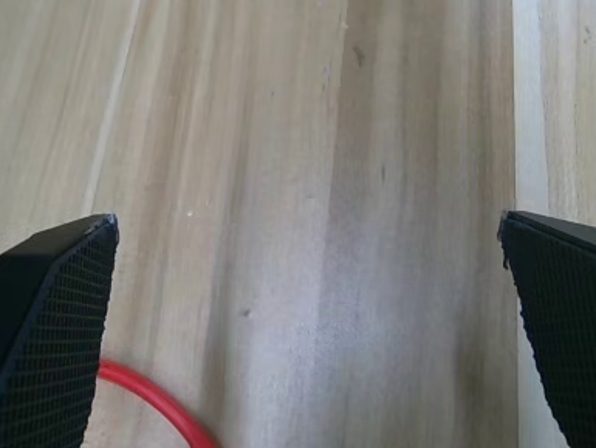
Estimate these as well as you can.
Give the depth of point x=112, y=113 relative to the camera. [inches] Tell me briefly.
Point x=112, y=113 lies at roughly 8.8 in from the camera.

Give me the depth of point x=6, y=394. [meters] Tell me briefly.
Point x=6, y=394 lies at roughly 0.060 m from the camera.

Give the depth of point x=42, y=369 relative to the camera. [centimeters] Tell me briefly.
Measured from the camera, point x=42, y=369 is 6.9 cm away.

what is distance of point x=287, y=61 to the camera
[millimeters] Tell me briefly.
Point x=287, y=61 has a depth from the camera of 223 mm.

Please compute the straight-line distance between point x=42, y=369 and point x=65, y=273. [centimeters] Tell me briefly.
The actual distance between point x=42, y=369 and point x=65, y=273 is close to 1.4 cm.

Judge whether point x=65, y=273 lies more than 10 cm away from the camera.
No

